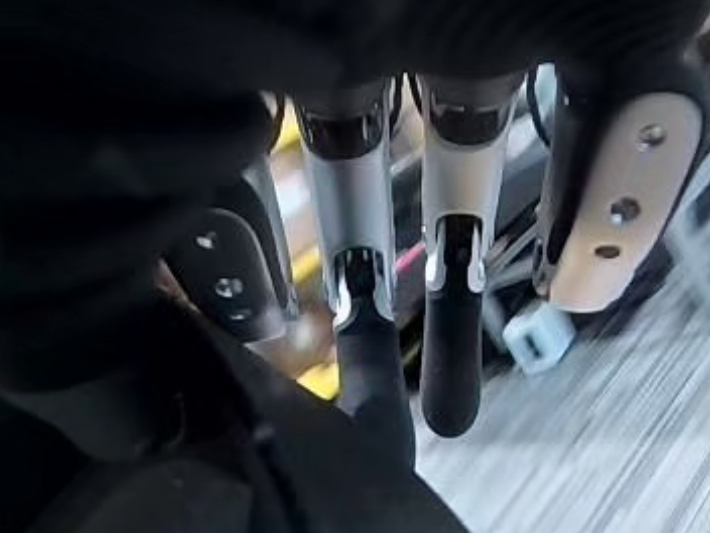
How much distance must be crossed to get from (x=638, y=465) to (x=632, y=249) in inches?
43.74

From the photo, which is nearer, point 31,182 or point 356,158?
point 31,182

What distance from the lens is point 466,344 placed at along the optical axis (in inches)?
6.06

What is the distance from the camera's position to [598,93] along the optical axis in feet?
0.24

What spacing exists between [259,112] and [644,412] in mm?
1280

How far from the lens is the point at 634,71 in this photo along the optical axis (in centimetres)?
7.1

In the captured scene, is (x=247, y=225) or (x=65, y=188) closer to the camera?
(x=65, y=188)

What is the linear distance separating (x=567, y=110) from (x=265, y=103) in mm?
39

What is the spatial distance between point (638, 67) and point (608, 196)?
0.02 meters

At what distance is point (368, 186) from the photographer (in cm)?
14.2

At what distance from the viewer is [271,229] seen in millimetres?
100

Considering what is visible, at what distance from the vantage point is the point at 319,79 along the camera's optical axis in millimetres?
67

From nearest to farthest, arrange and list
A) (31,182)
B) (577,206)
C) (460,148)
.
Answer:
(31,182) < (577,206) < (460,148)

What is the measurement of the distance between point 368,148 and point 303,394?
2.60 inches

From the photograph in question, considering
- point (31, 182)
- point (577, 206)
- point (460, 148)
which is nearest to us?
point (31, 182)

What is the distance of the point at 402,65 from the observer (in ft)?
0.23

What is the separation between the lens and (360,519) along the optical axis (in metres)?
0.06

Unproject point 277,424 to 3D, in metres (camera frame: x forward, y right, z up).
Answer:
(0.076, -0.010, -0.020)

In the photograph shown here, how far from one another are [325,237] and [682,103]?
0.296ft

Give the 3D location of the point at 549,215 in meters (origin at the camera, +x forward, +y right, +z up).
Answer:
(0.096, 0.031, 0.008)

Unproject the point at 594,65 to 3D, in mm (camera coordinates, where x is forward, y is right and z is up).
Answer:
(71, 27, 22)

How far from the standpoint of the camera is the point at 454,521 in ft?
0.23

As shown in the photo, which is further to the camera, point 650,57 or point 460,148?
point 460,148
